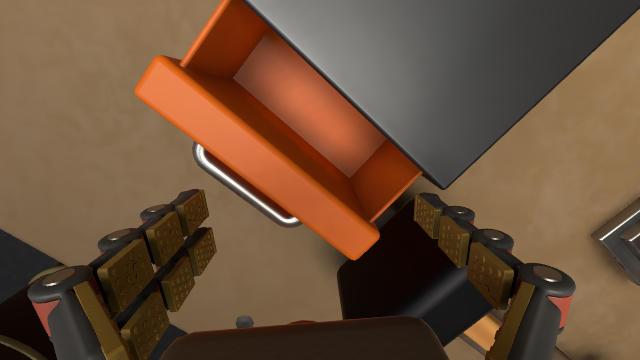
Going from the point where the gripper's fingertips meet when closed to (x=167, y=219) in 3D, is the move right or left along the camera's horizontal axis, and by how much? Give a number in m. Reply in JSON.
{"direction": "left", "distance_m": 0.066}

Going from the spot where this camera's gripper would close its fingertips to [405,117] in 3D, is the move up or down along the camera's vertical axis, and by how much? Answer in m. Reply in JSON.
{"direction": "up", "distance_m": 0.057}

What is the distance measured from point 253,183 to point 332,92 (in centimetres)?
13.8

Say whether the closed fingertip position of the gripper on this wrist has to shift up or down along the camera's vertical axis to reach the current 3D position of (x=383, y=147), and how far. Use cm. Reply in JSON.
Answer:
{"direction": "up", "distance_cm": 5.5}

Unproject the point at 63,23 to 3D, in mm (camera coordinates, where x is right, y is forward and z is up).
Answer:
(-243, 247, 148)

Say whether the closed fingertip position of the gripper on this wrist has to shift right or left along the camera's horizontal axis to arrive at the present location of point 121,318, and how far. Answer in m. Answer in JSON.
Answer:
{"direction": "left", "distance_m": 0.072}

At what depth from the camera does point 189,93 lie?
0.489 ft

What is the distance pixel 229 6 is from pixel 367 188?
164 mm

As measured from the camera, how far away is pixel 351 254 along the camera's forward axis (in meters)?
0.187

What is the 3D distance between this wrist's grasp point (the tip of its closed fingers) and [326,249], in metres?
0.181

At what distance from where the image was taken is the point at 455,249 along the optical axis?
0.403 feet

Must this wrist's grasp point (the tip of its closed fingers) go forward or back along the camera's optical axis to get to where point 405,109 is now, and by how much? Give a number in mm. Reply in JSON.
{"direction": "back", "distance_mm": 21}

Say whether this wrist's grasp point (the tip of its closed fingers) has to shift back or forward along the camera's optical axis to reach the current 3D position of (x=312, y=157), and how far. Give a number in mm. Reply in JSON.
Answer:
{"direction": "forward", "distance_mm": 58}

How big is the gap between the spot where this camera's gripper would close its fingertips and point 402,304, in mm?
106

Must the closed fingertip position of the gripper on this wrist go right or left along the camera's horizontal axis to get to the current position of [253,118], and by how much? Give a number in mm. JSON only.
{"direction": "left", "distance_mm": 42}

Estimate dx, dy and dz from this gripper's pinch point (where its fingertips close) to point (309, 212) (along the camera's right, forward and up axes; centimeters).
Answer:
(-0.3, 0.8, 0.0)

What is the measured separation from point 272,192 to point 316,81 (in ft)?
0.450

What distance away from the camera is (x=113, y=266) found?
0.089 m

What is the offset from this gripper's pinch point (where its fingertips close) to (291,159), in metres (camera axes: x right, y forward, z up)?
(-0.014, 0.001, 0.035)

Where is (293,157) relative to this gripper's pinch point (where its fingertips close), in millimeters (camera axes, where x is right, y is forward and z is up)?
(-13, 9, 37)
